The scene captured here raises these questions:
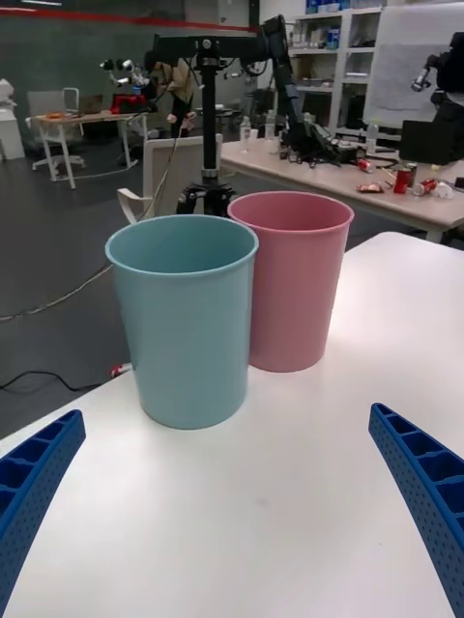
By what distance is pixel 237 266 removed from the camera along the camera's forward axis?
36.8cm

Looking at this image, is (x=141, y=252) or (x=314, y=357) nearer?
(x=141, y=252)

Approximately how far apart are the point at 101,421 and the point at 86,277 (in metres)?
2.331

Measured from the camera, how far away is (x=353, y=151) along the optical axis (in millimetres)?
2107

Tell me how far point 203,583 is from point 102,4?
25.092 ft

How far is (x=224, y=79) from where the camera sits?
6.632 m

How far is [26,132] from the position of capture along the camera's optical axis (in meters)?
5.626

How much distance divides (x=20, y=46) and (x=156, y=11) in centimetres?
229.5

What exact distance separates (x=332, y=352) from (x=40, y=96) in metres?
5.314

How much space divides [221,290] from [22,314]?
2162mm

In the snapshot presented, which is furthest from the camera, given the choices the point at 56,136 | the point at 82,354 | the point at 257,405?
the point at 56,136

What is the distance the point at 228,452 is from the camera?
0.447m

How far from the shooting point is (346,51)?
6.132m

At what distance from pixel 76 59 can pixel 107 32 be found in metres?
0.686

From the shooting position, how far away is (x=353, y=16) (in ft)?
19.503

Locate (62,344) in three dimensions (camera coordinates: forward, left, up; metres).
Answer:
(2.034, 0.904, -0.181)

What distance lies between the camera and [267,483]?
41.1cm

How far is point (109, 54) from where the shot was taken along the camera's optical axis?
6.056 meters

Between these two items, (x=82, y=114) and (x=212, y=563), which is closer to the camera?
(x=212, y=563)

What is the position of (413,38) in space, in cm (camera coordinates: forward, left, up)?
(502.2, -244.9, 365.4)

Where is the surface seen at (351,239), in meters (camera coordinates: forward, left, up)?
(3.133, -1.003, 0.587)

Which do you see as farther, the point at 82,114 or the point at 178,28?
the point at 178,28

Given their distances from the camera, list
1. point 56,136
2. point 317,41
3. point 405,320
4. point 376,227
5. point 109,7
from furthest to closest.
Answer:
point 317,41 → point 109,7 → point 56,136 → point 376,227 → point 405,320
